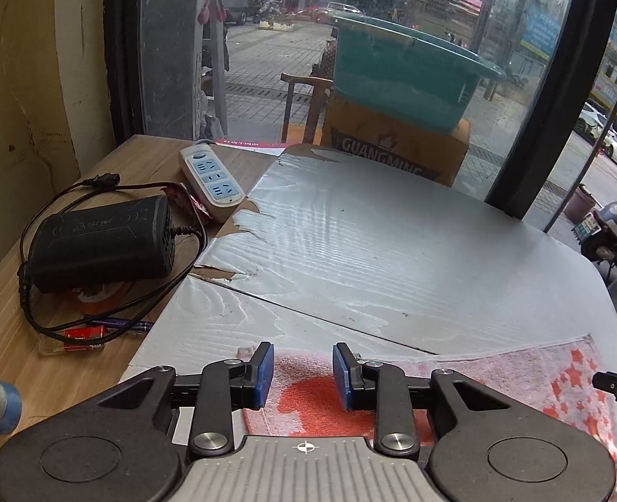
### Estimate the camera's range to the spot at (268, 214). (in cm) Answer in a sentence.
The camera depth at the spot at (268, 214) is 36.9 centimeters.

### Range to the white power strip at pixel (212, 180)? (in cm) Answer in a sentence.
The distance between the camera and the white power strip at pixel (212, 180) comes out to 41.6 centimeters.

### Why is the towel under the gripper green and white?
The towel isn't green and white; it's pink and red.

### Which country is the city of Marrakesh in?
Morocco

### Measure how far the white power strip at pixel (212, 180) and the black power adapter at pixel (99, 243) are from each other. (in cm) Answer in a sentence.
The 3D distance between the white power strip at pixel (212, 180) and the black power adapter at pixel (99, 243) comes to 18.6 centimeters.

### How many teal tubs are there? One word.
One

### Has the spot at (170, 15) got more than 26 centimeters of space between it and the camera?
yes

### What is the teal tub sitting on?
A cardboard box

